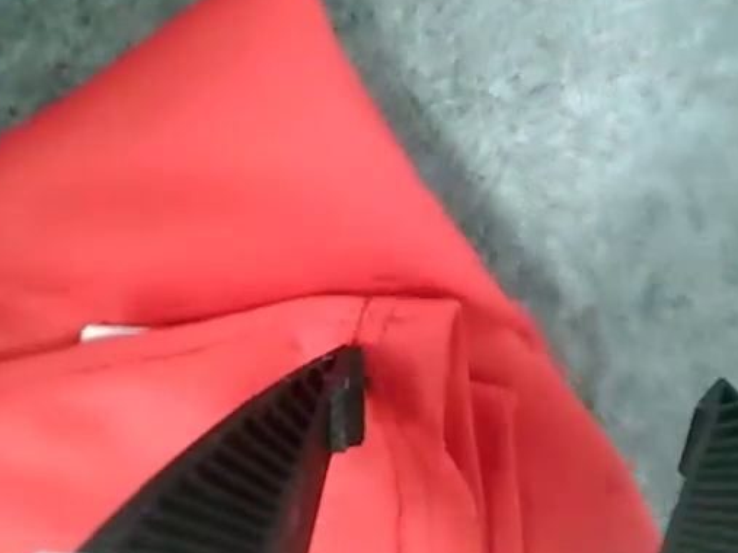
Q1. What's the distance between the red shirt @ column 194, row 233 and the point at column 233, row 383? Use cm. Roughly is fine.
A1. 3

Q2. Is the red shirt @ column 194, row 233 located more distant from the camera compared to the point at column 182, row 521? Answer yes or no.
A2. yes

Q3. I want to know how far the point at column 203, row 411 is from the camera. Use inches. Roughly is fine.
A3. 6

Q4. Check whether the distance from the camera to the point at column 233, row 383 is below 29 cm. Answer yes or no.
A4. yes

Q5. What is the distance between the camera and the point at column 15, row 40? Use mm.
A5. 130

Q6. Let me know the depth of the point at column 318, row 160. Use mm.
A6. 129

